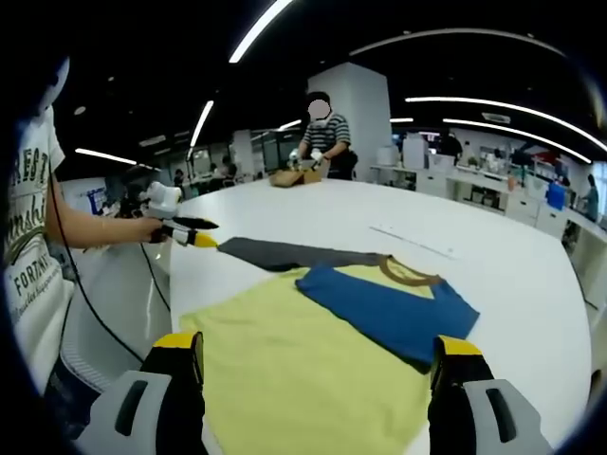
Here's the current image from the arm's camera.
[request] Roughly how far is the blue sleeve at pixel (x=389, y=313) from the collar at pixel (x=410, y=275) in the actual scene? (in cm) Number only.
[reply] 11.7
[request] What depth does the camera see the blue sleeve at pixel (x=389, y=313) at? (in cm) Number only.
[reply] 27.6
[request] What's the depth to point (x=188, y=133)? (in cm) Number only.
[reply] 398.1
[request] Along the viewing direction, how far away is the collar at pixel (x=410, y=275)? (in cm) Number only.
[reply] 35.7
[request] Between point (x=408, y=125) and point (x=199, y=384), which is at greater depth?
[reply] point (x=408, y=125)
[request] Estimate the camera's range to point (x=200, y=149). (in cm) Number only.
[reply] 425.5
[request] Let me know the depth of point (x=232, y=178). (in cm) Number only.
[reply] 416.1
